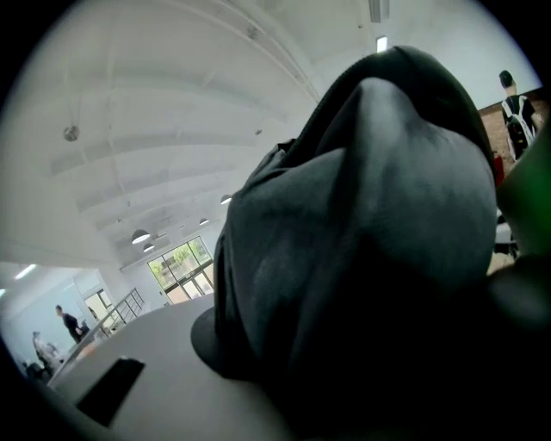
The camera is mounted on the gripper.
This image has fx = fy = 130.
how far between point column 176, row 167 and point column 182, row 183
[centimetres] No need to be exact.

91 cm

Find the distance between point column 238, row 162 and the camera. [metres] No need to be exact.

4.70 m

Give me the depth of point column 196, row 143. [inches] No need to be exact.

107 in

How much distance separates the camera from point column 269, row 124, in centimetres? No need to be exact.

345 cm

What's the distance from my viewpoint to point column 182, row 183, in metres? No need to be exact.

3.76 m

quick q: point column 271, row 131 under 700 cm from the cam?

yep

